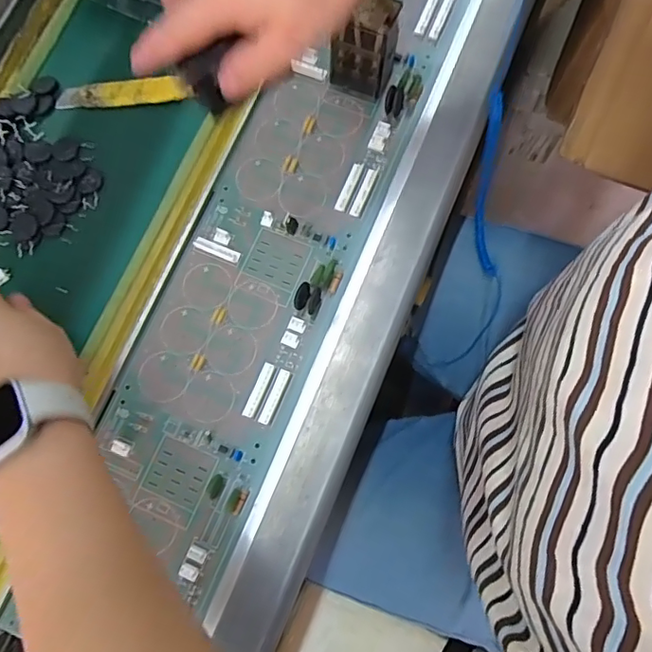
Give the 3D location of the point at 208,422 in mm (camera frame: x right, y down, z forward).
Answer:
(-82, 67, 368)

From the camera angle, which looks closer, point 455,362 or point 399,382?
point 455,362

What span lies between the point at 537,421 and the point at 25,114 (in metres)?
0.435

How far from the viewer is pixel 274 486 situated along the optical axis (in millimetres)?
346

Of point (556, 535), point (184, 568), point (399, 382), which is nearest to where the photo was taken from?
point (556, 535)

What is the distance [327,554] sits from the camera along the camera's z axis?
503mm

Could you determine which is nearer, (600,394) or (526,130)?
(600,394)

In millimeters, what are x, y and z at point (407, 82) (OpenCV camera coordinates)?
(64, -188, 408)

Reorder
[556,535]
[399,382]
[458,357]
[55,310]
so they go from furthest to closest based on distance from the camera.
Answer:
[399,382], [458,357], [55,310], [556,535]

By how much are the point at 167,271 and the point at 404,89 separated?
22.8 cm

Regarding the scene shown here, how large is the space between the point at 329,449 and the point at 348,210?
17.5 centimetres

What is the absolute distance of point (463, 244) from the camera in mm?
527

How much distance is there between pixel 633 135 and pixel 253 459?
0.370 meters

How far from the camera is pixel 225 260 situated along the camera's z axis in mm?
391

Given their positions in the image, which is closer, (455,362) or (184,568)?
(184,568)

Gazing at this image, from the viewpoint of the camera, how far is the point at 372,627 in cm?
53.9

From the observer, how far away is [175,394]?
0.373 meters

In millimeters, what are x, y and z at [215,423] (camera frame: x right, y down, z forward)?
(-77, 68, 367)

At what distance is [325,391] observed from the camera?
0.354 metres

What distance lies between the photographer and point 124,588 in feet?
0.806

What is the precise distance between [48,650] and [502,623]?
210 millimetres

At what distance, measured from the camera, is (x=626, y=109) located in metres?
0.390

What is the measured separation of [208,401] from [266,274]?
0.332 feet
